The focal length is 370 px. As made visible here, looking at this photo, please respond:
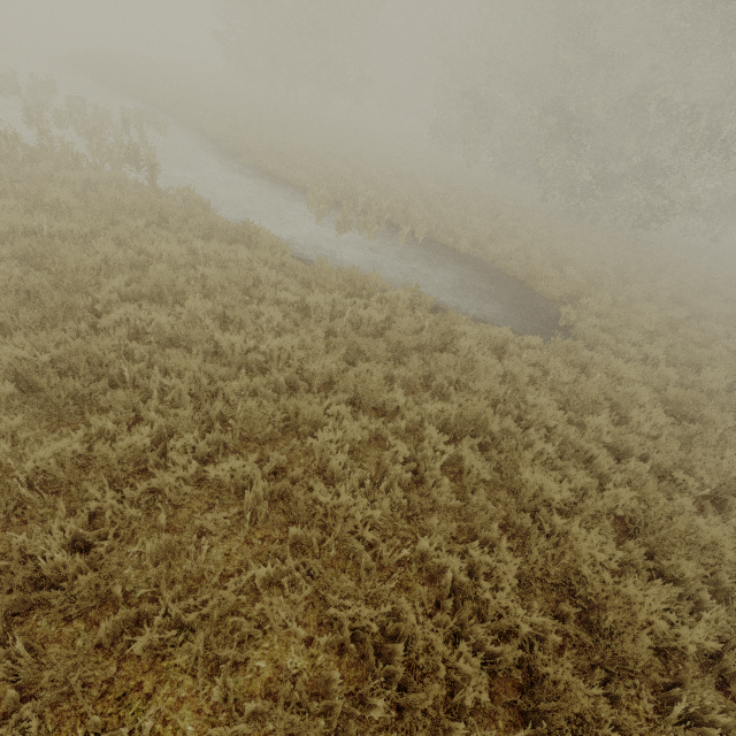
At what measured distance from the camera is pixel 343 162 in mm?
17984

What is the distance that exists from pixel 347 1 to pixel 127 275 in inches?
1122

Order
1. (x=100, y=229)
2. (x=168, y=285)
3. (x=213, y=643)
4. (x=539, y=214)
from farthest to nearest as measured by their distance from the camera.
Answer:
(x=539, y=214), (x=100, y=229), (x=168, y=285), (x=213, y=643)

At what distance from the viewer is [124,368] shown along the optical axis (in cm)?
455

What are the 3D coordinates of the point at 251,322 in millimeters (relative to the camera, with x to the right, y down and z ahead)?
(-2044, -796, 6445)

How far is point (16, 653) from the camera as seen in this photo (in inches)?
106

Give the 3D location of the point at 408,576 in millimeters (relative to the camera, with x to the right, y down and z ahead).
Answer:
(434, 2219, 3912)

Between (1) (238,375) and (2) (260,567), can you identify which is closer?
(2) (260,567)

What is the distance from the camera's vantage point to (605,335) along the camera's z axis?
9.29 m

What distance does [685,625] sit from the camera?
13.1ft

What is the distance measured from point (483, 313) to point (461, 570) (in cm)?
698

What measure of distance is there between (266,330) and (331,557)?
12.3 feet

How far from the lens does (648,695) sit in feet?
11.8

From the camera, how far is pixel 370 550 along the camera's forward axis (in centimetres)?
403

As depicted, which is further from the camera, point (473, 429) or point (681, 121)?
point (681, 121)

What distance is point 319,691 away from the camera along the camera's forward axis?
3.02m

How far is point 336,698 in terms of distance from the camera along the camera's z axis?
277cm

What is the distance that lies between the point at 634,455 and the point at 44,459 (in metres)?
7.90

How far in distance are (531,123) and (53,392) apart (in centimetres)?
2231

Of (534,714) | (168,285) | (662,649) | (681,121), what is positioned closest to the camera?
(534,714)

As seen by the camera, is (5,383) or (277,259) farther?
(277,259)
